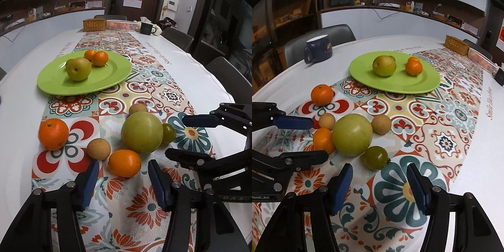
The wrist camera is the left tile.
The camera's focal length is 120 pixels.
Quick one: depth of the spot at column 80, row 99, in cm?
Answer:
It's roughly 19.5 cm from the lens.
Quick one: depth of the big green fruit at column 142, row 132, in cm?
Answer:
It's roughly 12.2 cm from the lens.
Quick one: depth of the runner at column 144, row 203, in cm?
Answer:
It's roughly 11.4 cm from the lens.
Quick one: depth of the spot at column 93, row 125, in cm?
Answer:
It's roughly 16.7 cm from the lens.
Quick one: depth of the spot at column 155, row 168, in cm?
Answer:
It's roughly 10.0 cm from the lens.
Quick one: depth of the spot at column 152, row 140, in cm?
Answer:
It's roughly 12.3 cm from the lens.
